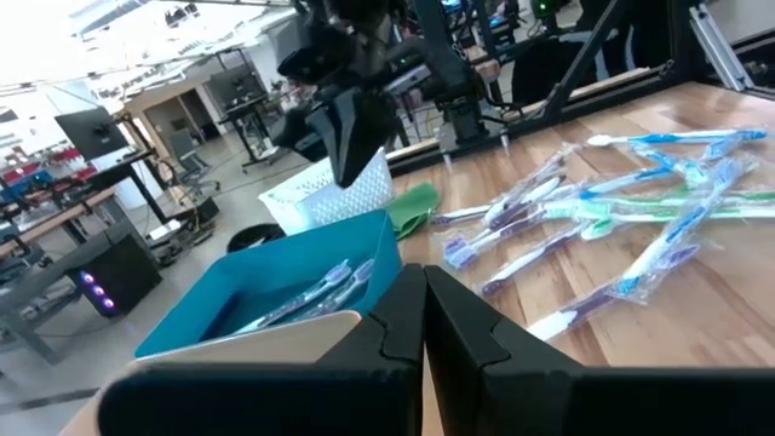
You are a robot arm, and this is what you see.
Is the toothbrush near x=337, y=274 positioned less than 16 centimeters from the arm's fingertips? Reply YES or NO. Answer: NO
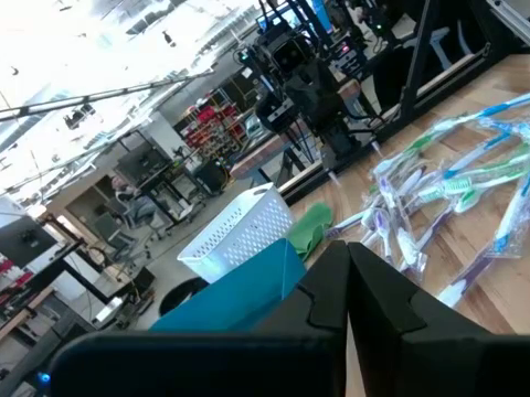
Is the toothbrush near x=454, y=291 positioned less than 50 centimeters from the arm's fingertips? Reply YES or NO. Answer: YES
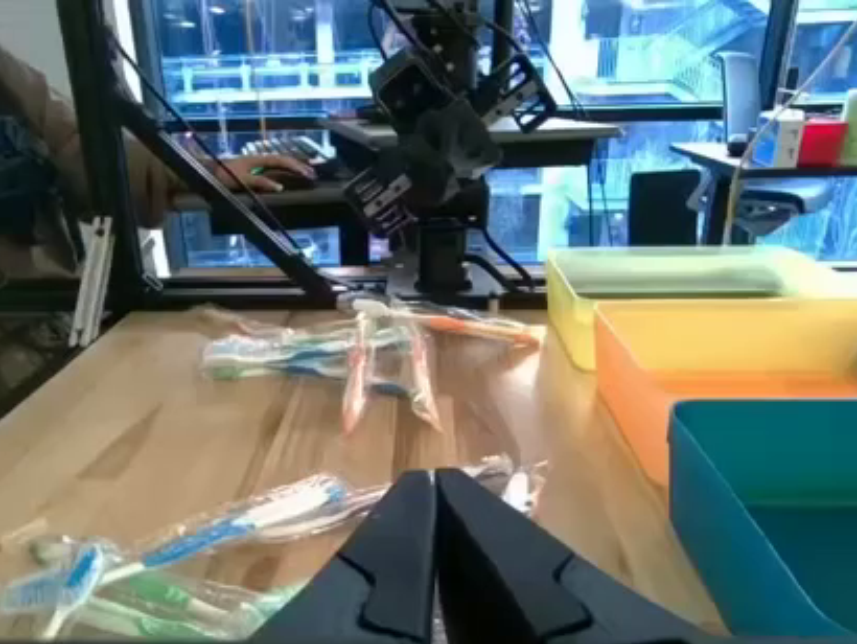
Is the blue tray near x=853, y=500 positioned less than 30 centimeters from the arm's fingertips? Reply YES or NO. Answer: NO
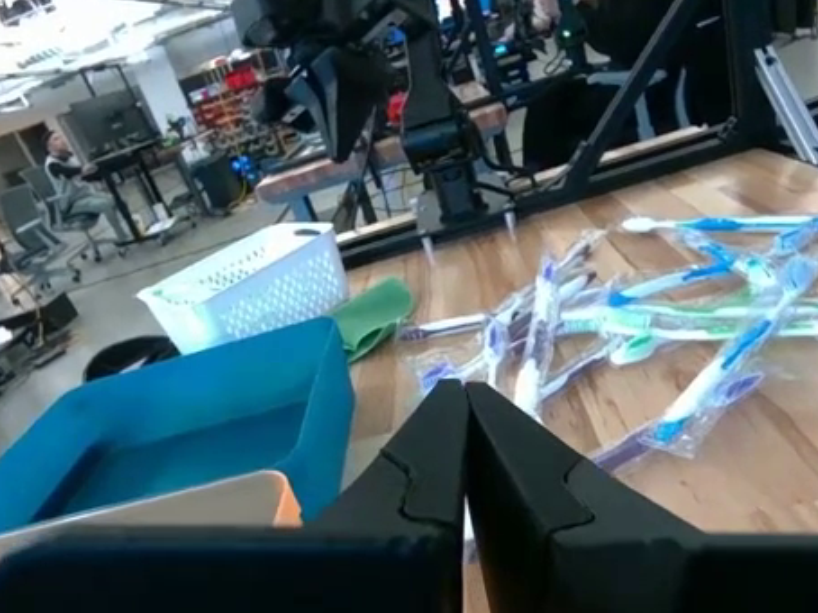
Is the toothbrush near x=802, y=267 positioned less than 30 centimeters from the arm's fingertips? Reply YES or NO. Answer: NO
